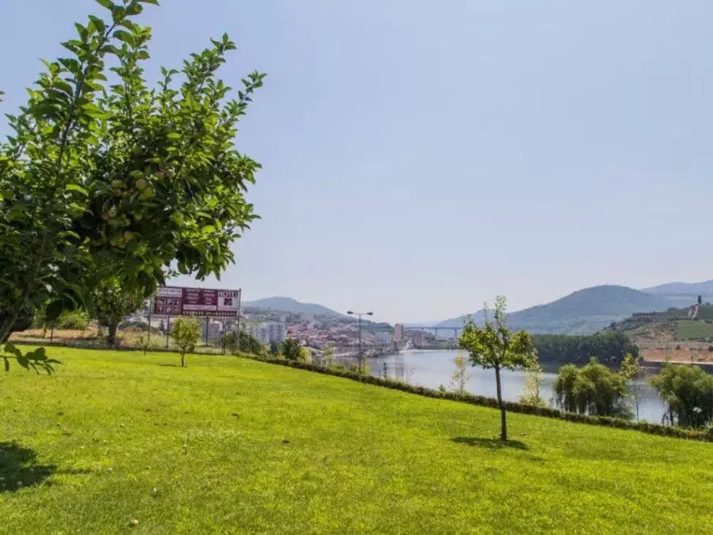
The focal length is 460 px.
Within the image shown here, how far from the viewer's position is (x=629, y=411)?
4893 centimetres

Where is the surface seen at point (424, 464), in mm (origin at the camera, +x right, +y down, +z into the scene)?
(1799, 5201, 12103)

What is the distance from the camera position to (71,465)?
31.8ft

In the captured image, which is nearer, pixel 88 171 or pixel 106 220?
pixel 106 220

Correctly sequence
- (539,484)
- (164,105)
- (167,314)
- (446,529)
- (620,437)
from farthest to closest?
(167,314) > (620,437) > (539,484) > (446,529) > (164,105)

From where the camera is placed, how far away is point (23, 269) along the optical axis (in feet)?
8.59

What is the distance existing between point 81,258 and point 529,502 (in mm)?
10091

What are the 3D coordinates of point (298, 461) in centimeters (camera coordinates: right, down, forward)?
(-143, 480, 1142)

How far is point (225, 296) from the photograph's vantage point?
61043 millimetres

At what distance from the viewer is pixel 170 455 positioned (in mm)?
11003

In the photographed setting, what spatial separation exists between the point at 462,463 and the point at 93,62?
12819 millimetres

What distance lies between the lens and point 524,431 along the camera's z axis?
20.2 meters

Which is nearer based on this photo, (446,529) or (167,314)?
(446,529)

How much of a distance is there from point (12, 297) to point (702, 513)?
13.2 metres

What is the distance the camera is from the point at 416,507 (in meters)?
9.01

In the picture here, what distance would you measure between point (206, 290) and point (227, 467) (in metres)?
53.2

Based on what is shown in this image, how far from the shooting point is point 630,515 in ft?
31.0

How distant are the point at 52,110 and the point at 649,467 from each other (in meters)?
17.7

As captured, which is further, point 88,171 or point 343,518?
point 343,518

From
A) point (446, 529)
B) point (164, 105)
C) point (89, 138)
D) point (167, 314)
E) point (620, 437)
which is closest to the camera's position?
point (89, 138)

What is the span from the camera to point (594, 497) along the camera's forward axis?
10461 mm

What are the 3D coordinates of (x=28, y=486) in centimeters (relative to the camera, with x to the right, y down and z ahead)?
(-581, 389, 830)

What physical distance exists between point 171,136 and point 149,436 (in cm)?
1185
